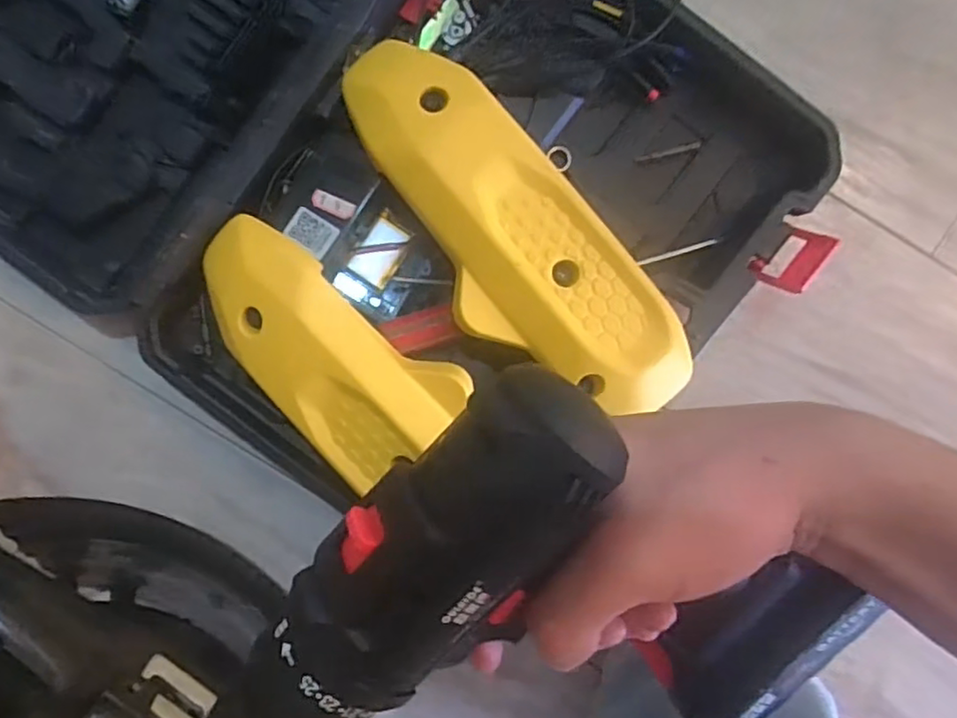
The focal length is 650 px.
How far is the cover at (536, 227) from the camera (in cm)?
42.7
